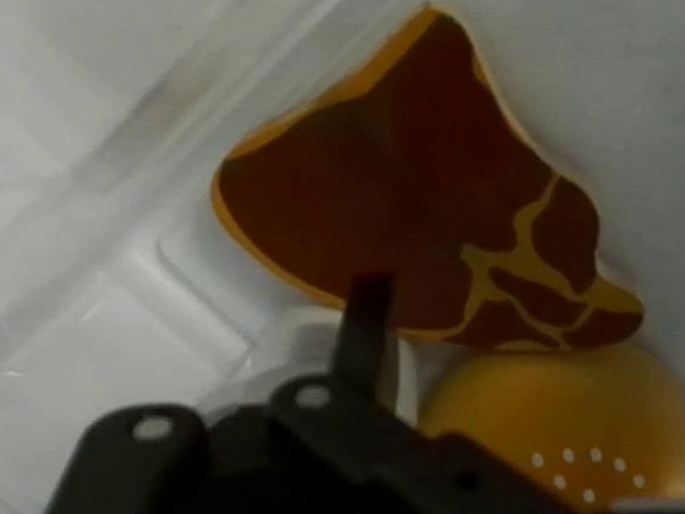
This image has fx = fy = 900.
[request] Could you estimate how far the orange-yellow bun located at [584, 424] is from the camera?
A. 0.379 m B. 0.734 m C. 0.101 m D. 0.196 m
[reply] D
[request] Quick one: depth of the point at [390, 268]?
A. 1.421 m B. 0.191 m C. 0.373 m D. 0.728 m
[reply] B
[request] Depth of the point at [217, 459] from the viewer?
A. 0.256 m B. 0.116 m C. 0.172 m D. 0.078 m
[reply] B
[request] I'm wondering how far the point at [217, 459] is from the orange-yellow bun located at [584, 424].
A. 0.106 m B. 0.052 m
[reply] A
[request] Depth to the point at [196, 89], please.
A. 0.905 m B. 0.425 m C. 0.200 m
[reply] C
